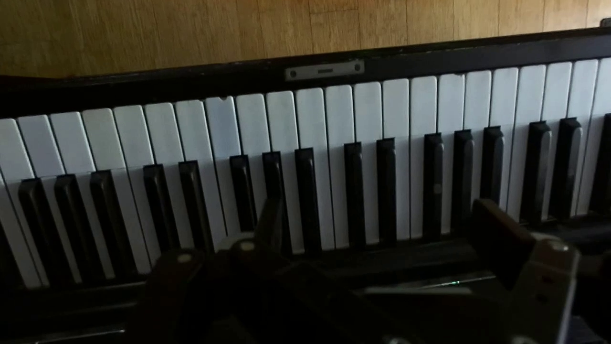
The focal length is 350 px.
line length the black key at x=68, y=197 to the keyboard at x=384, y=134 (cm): 26.1
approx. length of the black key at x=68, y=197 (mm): 95
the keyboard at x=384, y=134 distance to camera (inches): 11.7
